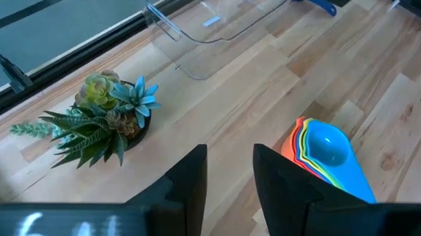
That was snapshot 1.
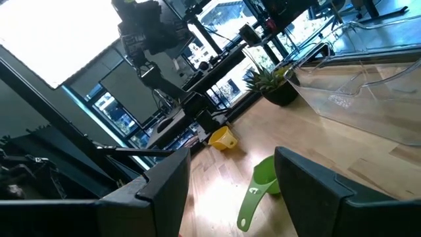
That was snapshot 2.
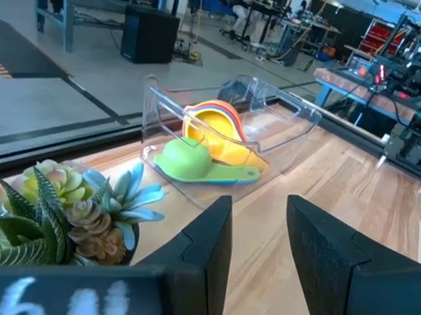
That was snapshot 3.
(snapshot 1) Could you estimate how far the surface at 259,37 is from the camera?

Approximately 47.5cm.

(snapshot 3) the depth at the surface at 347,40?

Approximately 432.0cm.

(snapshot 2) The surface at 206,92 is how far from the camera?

Approximately 113.6cm.

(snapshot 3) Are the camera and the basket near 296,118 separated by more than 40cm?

Yes.

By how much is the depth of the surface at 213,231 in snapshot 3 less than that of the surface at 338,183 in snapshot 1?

21.9cm.

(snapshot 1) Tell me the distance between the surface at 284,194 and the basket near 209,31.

Approximately 43.9cm.

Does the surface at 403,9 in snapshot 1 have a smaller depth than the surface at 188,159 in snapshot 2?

No.

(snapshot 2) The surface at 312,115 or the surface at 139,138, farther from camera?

The surface at 139,138.

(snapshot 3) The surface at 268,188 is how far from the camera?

Approximately 42.3cm.

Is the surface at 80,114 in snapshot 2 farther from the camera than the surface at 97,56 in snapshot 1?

Yes.

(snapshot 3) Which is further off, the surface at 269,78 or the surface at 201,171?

The surface at 269,78.

